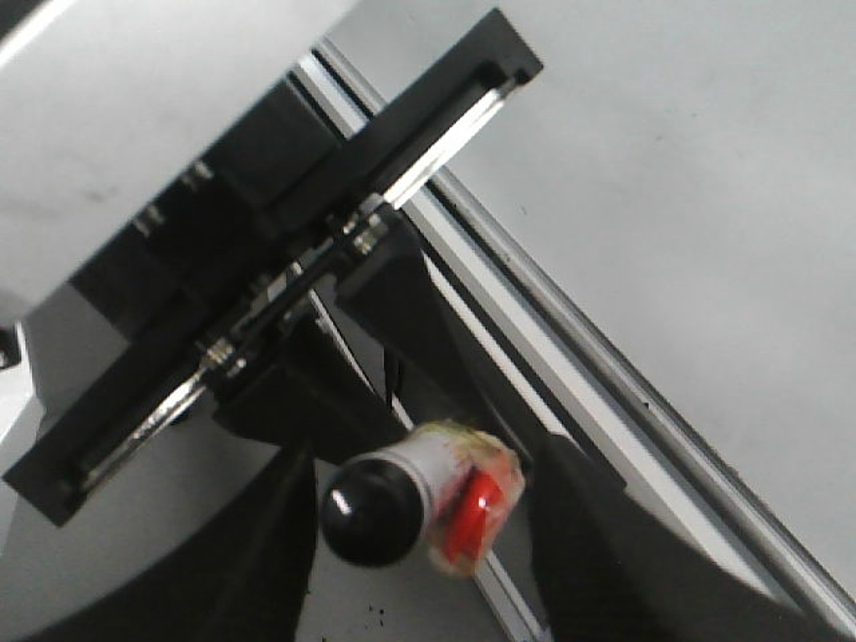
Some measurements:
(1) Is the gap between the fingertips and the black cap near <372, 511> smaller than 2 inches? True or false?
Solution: true
